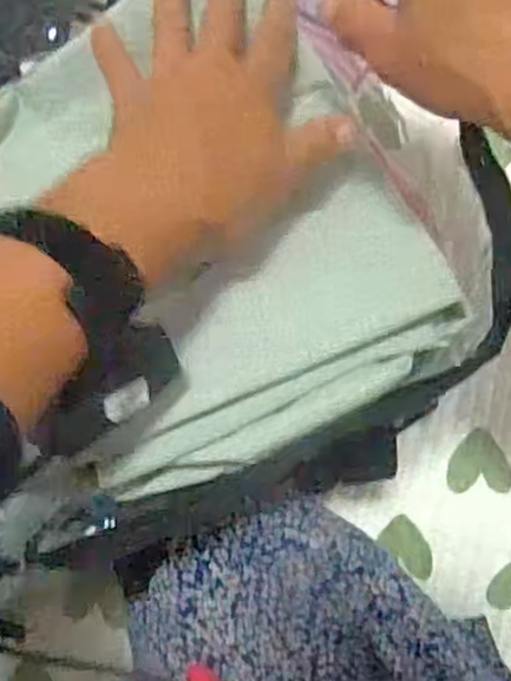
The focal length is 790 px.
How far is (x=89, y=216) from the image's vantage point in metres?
0.312

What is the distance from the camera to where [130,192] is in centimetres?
33.4

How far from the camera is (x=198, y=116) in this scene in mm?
379

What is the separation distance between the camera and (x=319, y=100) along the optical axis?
46.8 centimetres

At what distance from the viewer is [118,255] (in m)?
0.300

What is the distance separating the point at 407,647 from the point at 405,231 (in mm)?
231

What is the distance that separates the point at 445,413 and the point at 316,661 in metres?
0.214

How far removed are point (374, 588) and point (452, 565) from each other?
11.4cm

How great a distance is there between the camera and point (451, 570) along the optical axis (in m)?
0.536

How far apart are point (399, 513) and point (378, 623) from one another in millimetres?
119

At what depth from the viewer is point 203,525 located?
0.442 meters

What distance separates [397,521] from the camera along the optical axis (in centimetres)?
54.3

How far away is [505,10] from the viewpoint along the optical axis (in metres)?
0.306

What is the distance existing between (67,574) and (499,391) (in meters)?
0.323

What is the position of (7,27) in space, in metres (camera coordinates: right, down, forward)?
(-0.146, -0.182, 0.486)

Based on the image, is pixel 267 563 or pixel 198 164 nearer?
pixel 198 164

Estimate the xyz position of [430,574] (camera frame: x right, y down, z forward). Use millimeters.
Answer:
(121, 163, 537)

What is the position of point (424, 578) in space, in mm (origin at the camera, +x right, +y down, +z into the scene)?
(117, 167, 537)

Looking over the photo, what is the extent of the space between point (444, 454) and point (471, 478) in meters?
0.025
